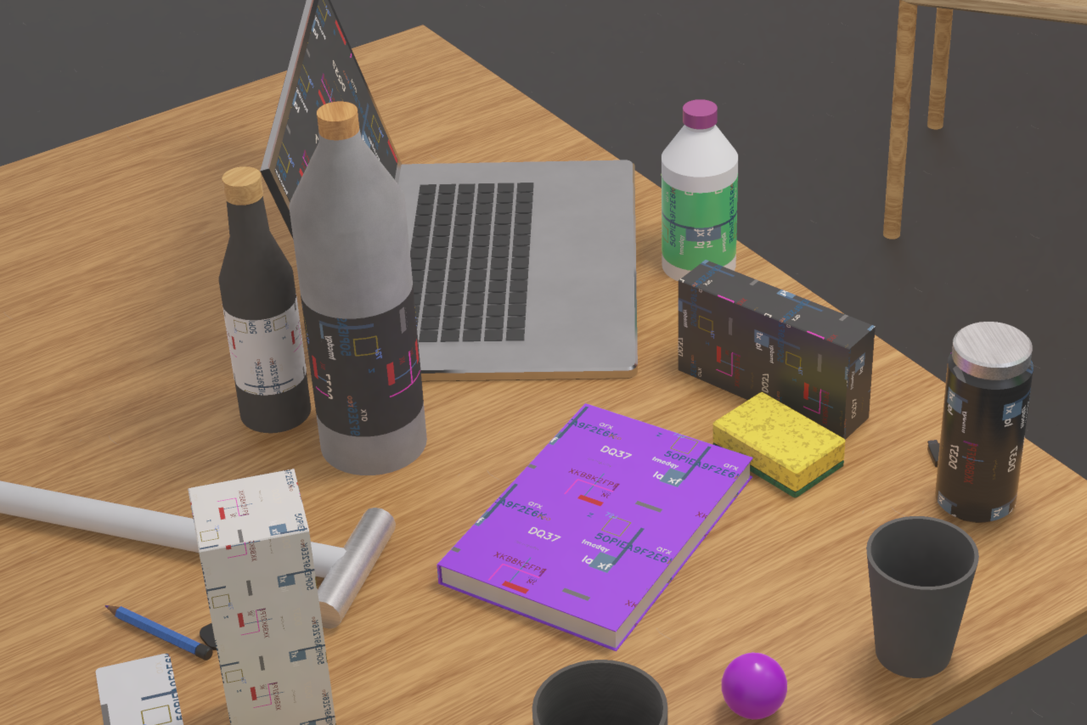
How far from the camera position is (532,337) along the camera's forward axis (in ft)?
5.865

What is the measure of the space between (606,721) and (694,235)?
569 millimetres

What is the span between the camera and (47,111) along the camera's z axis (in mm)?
3885

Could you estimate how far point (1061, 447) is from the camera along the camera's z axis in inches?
116.42

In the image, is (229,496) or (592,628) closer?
(229,496)

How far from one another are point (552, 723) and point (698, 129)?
62.2 centimetres

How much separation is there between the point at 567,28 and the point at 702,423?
248.6 centimetres

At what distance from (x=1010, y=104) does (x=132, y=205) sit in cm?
218.0

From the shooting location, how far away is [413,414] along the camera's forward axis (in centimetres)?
165.0

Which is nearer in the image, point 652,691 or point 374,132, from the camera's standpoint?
point 652,691

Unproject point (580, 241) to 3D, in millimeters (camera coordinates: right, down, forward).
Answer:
(34, -113, 1909)

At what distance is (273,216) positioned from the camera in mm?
1987

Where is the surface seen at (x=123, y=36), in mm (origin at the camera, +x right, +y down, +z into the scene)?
(-845, -657, 4127)

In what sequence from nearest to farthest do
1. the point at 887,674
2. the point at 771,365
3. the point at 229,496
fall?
1. the point at 229,496
2. the point at 887,674
3. the point at 771,365

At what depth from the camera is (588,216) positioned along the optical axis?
1.943 m

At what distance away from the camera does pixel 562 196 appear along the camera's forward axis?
1.974m

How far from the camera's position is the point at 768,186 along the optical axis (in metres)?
3.567
